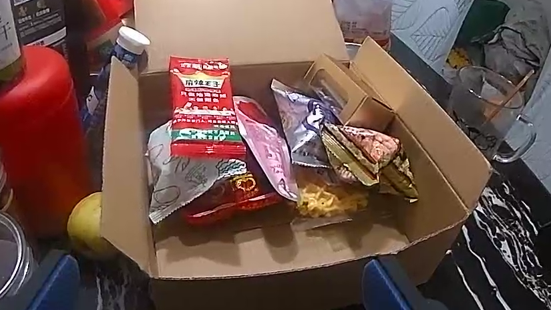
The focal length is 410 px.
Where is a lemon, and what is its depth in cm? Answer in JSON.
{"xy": [83, 226], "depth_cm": 31.1}
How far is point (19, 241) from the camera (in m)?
0.219
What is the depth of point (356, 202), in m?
0.357
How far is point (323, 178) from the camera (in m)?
0.366
